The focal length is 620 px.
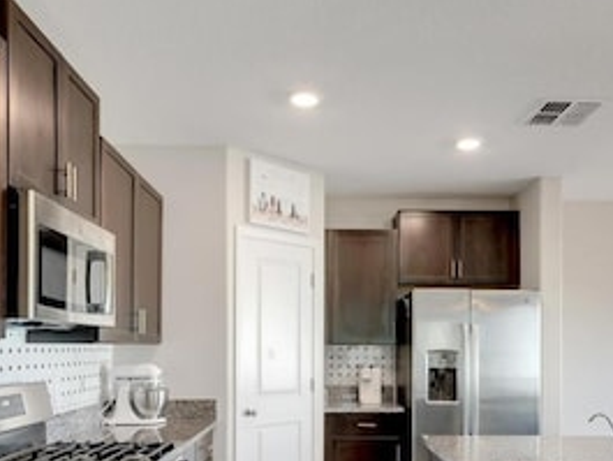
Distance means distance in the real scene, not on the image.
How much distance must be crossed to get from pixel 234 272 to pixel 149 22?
1701mm

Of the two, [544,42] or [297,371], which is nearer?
[544,42]

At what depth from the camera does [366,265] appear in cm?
480

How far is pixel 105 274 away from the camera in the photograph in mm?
2398

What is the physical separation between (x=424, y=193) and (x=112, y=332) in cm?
302

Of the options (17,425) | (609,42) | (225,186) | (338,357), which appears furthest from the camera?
(338,357)

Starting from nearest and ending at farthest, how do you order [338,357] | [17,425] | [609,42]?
[17,425] → [609,42] → [338,357]

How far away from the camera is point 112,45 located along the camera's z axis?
2734 millimetres

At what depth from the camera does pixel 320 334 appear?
14.2ft

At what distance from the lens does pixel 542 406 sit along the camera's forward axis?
4322 millimetres

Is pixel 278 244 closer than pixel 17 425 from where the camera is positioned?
No

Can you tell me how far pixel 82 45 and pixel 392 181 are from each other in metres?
2.60

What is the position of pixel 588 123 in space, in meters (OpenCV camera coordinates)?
(1.58, -0.57, 3.57)

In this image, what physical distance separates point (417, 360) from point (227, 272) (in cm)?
149

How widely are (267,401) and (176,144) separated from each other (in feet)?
5.59

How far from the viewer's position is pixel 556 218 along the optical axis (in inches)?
179

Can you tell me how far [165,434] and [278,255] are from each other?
1559 millimetres

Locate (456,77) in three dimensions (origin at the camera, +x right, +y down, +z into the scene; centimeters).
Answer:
(69, -67, 298)

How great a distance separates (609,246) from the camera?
17.7 ft

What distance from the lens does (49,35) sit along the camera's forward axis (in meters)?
2.66

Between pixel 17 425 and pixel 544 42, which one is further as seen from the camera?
pixel 544 42

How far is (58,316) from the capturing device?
1.92 metres

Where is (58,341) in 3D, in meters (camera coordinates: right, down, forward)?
(-1.05, 0.49, 2.62)
